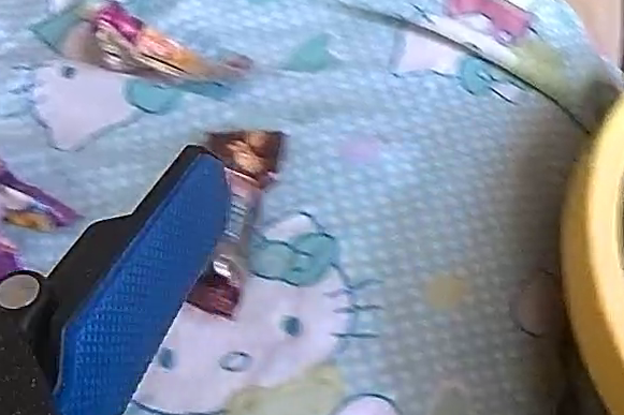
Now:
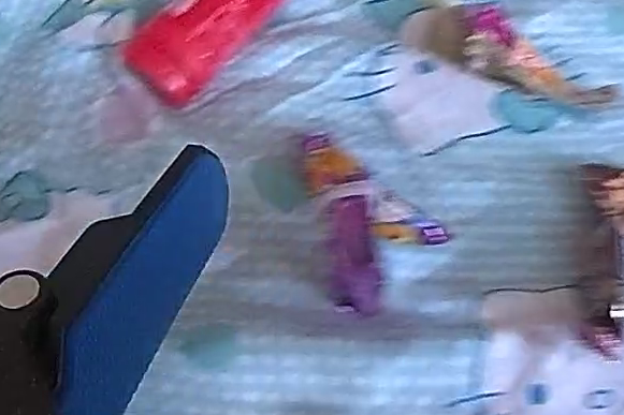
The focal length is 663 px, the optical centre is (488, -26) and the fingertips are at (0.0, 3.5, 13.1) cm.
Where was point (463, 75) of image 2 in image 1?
[101, 73]
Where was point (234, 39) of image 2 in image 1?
out of view
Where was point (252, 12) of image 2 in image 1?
out of view
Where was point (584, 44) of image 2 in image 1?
[227, 21]
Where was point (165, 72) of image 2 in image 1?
out of view
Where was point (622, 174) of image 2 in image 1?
[246, 137]
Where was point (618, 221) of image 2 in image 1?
[234, 183]
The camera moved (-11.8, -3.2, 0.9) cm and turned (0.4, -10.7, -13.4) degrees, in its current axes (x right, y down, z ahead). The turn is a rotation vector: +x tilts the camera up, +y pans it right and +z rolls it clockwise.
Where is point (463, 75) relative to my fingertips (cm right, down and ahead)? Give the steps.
Same point in image 1: (101, 73)
Lens distortion: too large to triangulate
Depth by eye ≈ 27.4 cm
Right of the camera = (x - centre x) × depth / focal length = (463 - 488) × 27.4 / 663 = -1.0 cm
Down from the camera = (y - centre y) × depth / focal length = (75 - (-26)) × 27.4 / 663 = 4.2 cm
From the fingertips = (right, down, depth) - fingertips = (-1.0, 4.2, 27.4) - (0.0, 3.5, 13.1) = (-1.0, 0.7, 14.3) cm
Would the fingertips close on that exact spot? no
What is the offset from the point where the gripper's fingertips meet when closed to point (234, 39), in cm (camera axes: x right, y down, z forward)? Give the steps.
Same point in image 1: out of view, so can't triangulate
Depth by eye ≈ 24.8 cm
Right of the camera ≈ -10.0 cm
Down from the camera ≈ 2.6 cm
From the fingertips = (right, down, depth) - fingertips = (-10.0, 2.6, 24.8) - (0.0, 3.5, 13.1) = (-10.0, -0.9, 11.7) cm
Would the fingertips close on that exact spot? no
